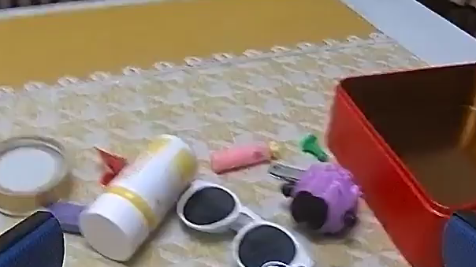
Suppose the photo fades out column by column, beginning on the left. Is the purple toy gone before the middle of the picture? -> No
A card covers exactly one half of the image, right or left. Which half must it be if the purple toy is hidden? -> Right
